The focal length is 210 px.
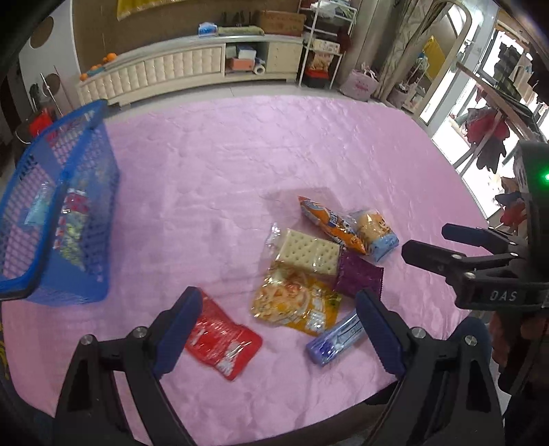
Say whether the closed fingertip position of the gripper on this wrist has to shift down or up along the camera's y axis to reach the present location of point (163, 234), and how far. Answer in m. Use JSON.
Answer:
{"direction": "up", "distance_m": 0.031}

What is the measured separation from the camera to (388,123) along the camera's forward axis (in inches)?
14.22

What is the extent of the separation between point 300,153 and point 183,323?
0.827 feet

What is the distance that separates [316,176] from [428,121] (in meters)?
1.611

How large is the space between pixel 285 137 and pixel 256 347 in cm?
27.2

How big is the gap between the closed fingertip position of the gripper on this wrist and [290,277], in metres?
0.055

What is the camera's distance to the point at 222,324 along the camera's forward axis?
0.161 m

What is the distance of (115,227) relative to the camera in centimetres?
19.0

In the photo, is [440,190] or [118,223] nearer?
[118,223]

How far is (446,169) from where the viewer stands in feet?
1.032

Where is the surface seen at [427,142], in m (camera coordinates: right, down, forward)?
(0.338, -0.200, 0.356)

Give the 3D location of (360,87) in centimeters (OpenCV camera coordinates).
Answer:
(59.7, -103.8, 117.6)

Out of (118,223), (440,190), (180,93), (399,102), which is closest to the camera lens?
(118,223)

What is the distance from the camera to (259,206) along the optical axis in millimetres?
224

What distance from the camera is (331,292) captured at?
0.608 feet

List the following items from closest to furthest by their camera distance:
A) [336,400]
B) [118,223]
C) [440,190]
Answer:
[336,400]
[118,223]
[440,190]

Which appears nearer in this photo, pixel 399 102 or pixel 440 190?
pixel 440 190

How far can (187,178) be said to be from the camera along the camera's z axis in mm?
231

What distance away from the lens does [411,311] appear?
18.6 centimetres

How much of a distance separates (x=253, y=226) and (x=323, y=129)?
0.706ft

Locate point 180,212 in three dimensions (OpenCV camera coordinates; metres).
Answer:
(-0.104, -0.019, 0.207)

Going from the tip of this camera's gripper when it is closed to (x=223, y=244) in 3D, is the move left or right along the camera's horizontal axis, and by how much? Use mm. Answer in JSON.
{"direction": "left", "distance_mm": 53}

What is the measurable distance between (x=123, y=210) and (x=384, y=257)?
0.308 m

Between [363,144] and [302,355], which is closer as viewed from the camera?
[302,355]

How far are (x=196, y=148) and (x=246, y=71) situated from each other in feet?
4.067

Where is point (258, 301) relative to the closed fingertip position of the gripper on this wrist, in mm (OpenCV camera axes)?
(-16, 25, 41)

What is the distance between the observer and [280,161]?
10.31 inches
